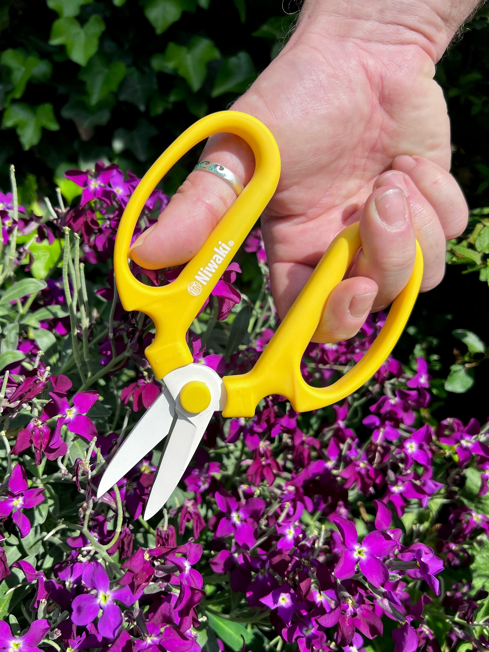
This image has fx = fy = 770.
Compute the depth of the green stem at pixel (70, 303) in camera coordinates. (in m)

I'd say 0.333 m.

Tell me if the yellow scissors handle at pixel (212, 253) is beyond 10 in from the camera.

yes

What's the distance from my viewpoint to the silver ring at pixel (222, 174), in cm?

That's 34.4 cm.

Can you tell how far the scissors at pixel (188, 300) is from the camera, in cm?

33.4 cm.

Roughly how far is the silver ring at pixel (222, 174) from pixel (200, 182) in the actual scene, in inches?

Just about 0.4 in.

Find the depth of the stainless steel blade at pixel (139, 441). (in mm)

I'd say 326 mm.

